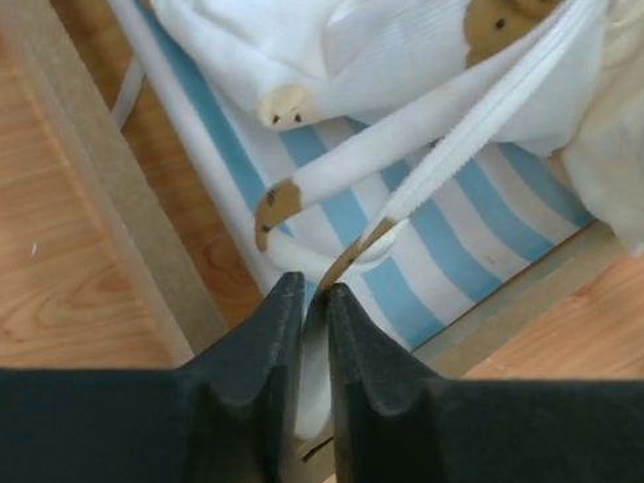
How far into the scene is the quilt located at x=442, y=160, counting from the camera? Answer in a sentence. Measured from the camera, the quilt located at x=442, y=160 is 11.6 cm away.
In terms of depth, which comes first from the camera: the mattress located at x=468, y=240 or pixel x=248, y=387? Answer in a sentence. The nearer to the camera, of the mattress located at x=468, y=240 and pixel x=248, y=387, is pixel x=248, y=387.
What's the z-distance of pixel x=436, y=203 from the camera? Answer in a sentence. The z-distance from the camera to pixel x=436, y=203 is 26.3 cm.
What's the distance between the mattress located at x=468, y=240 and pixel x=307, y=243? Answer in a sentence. Going straight from the mattress located at x=468, y=240 to pixel x=307, y=243 covers 8.7 cm.
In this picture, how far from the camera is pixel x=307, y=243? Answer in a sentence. The distance from the camera to pixel x=307, y=243 is 23.0 cm.
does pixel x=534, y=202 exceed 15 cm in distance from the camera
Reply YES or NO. YES.
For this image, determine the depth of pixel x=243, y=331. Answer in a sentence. The distance from the camera to pixel x=243, y=331 is 10.1 cm.
